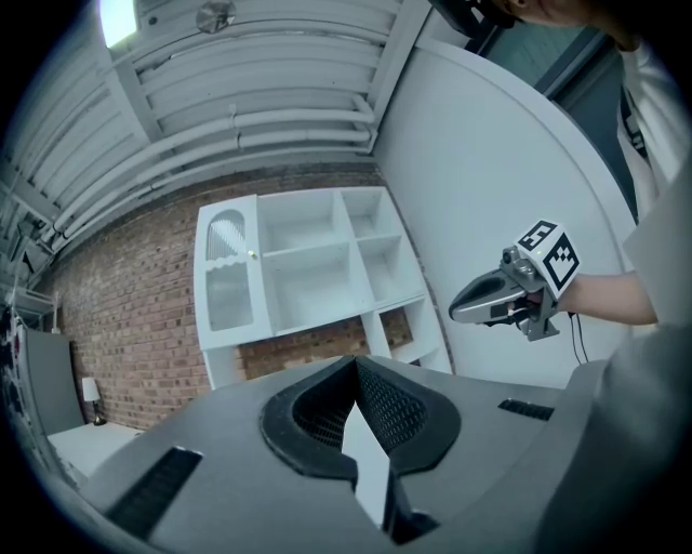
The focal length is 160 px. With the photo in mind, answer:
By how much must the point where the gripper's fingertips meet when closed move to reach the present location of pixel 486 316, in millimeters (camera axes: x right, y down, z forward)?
(170, -2, 62)

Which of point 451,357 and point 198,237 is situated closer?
point 198,237

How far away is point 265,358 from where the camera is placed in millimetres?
764

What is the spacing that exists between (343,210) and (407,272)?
1.494ft

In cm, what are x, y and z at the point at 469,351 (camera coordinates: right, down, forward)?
(80.5, 49.6, 88.4)

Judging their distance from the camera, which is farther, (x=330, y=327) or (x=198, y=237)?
(x=330, y=327)

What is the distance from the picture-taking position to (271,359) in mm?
772

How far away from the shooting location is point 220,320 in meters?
0.511

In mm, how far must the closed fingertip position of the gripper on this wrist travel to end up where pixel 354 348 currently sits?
862

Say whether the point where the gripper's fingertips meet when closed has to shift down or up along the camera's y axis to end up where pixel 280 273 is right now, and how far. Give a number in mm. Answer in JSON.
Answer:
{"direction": "up", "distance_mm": 72}

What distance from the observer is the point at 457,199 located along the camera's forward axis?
2.610 ft

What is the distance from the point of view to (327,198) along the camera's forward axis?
829mm

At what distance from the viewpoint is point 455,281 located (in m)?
0.941

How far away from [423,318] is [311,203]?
2.773ft

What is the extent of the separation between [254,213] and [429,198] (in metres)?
1.058

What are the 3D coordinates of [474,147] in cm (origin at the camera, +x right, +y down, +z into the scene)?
(65.5, -67.5, 59.1)

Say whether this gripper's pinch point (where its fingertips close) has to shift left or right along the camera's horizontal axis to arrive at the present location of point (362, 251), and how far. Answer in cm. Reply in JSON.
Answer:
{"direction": "right", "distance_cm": 7.0}

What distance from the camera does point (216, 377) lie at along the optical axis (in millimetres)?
474

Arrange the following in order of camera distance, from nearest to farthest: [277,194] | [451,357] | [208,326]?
[208,326], [277,194], [451,357]

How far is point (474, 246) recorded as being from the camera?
0.776m

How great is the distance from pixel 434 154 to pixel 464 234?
0.556 m

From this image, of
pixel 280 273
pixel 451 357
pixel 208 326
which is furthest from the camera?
pixel 451 357

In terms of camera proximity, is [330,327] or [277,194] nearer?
[277,194]

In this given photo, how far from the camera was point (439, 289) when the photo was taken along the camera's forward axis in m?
1.077

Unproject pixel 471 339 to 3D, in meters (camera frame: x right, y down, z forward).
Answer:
(0.790, 0.402, 0.863)

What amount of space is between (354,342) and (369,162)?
1546 mm

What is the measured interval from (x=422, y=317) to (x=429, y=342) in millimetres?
133
